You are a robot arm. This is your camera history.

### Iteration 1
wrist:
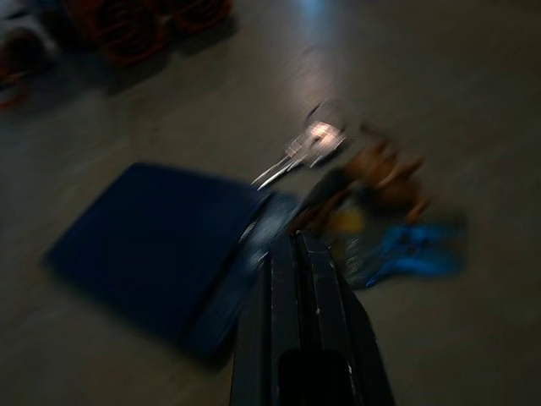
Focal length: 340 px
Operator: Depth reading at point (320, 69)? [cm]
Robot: 24.4 cm.
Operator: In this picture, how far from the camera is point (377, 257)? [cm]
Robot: 13.7 cm.
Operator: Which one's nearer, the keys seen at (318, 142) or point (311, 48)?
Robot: The keys seen at (318, 142).
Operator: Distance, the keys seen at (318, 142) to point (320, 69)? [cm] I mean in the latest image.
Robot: 8.4 cm.

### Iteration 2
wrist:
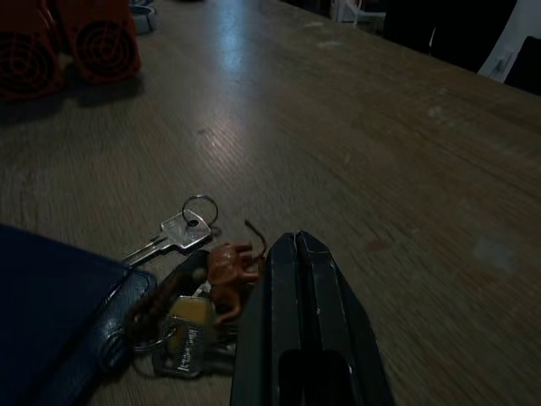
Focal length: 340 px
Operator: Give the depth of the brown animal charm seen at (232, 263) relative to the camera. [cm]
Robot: 15.1 cm.
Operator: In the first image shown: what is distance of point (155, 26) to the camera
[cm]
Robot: 34.9 cm.
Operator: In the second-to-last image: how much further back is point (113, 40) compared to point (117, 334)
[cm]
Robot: 19.1 cm.
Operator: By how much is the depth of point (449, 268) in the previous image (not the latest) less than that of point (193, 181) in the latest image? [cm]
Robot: 9.5 cm.
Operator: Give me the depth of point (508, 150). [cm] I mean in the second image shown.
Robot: 26.7 cm.
